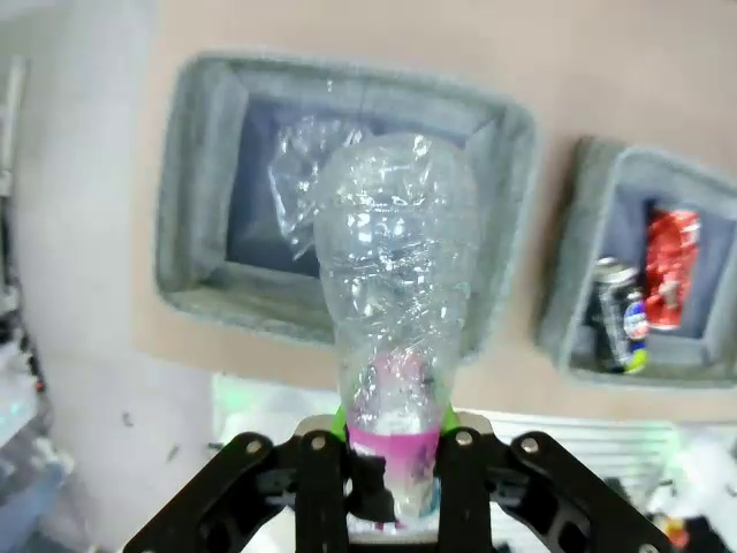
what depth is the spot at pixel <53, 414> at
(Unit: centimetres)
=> 164.1 centimetres.
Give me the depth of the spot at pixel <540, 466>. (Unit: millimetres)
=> Around 94 millimetres.
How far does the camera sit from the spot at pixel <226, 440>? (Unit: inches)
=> Depth: 23.0 inches.
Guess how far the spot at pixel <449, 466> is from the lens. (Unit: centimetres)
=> The camera is 9.8 centimetres from the spot at pixel <449, 466>.
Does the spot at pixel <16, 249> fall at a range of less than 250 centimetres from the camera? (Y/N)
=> Y.
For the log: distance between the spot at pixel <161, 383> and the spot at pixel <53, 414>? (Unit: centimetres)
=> It comes to 86.5 centimetres.
